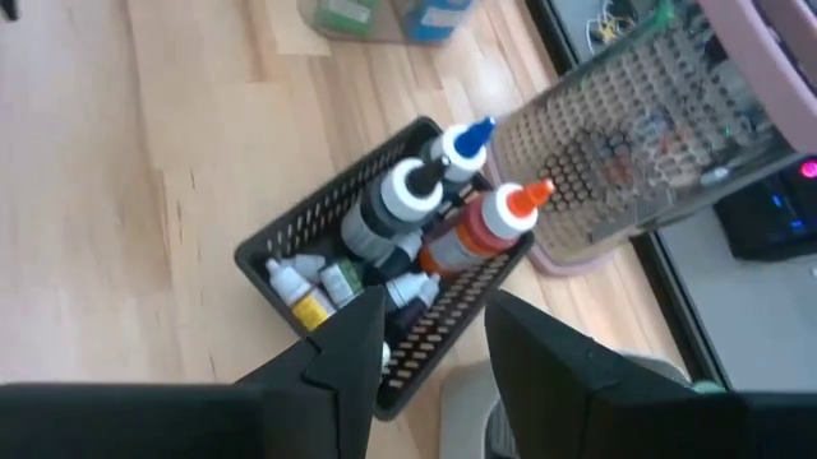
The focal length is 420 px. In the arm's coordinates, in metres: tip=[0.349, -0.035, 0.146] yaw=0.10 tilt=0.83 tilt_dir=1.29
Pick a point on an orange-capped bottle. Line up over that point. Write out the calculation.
Orange-capped bottle: pixel (492, 223)
Spot straight below the gripper: (321, 358)
Error right in the picture ≈ 0.070 m
Error up in the picture ≈ 0.064 m
Picture right, in the arm's axes = (cos(yaw), sin(yaw)) = (cos(0.10), sin(0.10)) = (0.995, 0.100)
Picture up, in the arm's axes = (-sin(yaw), cos(yaw)) = (-0.100, 0.995)
Move = error right × picture right + error up × picture up = 0.070 × (0.995, 0.100) + 0.064 × (-0.100, 0.995) = (0.063, 0.071) m
New position = tip + move = (0.349, -0.035) + (0.063, 0.071) = (0.412, 0.036) m
Distance to move = √(0.063² + 0.071²) = 0.095 m
Lined up already (within 0.02 m)? 0.095 ≥ 0.02, so no
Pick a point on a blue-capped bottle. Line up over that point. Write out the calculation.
Blue-capped bottle: pixel (466, 140)
Spot straight below the gripper: (321, 358)
Error right in the picture ≈ 0.045 m
Error up in the picture ≈ 0.099 m
Picture right, in the arm's axes = (cos(yaw), sin(yaw)) = (cos(0.10), sin(0.10)) = (0.995, 0.100)
Picture up, in the arm's axes = (-sin(yaw), cos(yaw)) = (-0.100, 0.995)
Move = error right × picture right + error up × picture up = 0.045 × (0.995, 0.100) + 0.099 × (-0.100, 0.995) = (0.035, 0.103) m
New position = tip + move = (0.349, -0.035) + (0.035, 0.103) = (0.384, 0.068) m
Distance to move = √(0.035² + 0.103²) = 0.109 m
Lined up already (within 0.02 m)? 0.109 ≥ 0.02, so no
